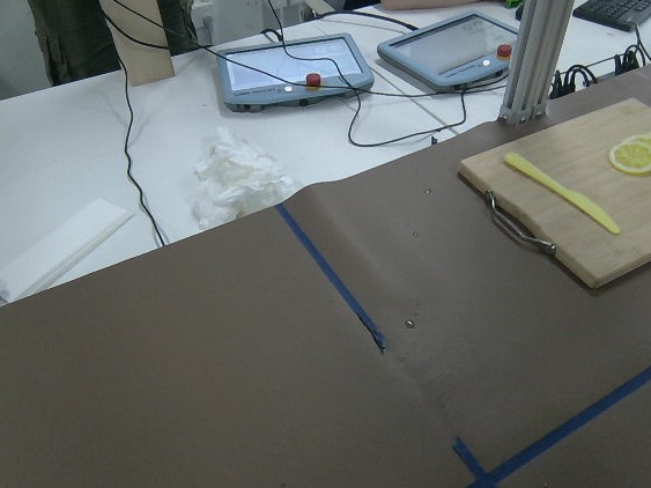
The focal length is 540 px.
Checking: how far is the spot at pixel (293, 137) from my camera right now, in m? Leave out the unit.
0.970
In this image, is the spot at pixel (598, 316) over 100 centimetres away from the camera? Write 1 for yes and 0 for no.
0
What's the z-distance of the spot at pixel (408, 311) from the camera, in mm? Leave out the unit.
557
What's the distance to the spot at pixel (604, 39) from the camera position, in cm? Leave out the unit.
120.0
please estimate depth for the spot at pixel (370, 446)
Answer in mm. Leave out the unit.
456
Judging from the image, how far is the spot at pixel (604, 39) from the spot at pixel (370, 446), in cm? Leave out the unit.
114.1
